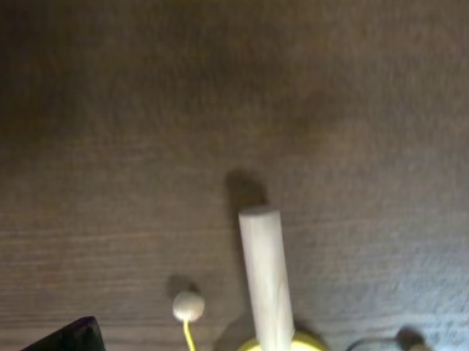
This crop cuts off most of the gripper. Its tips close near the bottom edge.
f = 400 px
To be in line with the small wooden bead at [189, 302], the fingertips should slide 44 millimetres left.
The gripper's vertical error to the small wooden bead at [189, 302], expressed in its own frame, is 36 millimetres down.
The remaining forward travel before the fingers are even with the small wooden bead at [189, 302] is 57 millimetres.
